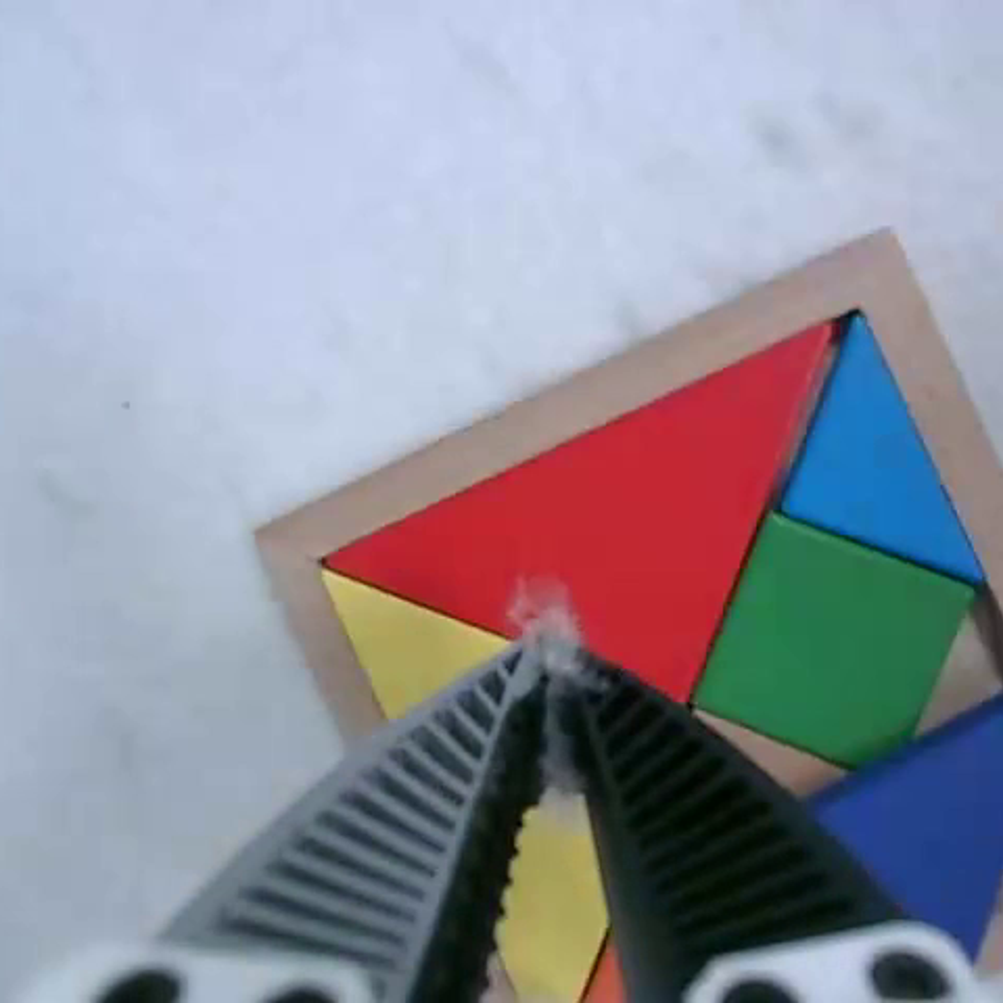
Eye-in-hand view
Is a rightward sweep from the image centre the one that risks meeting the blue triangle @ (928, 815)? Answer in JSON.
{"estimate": "yes"}

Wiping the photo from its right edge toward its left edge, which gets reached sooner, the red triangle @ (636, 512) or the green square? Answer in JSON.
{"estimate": "the green square"}

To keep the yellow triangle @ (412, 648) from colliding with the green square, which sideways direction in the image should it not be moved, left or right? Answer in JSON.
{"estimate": "right"}

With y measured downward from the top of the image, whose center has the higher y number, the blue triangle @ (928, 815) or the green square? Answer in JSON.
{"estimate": "the blue triangle"}

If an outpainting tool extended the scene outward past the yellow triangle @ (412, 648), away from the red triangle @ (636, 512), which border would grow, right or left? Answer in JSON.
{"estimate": "left"}

